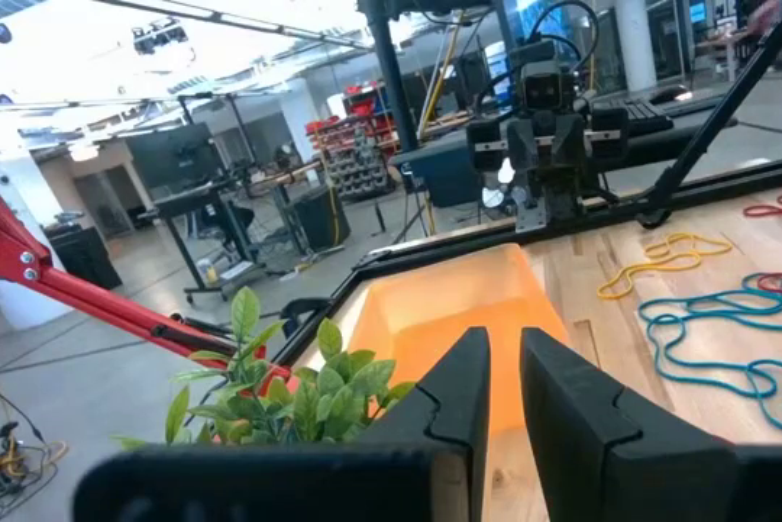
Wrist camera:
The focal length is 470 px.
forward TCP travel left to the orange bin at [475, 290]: 343 mm
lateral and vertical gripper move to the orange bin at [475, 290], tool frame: 3 mm to the right / 131 mm down
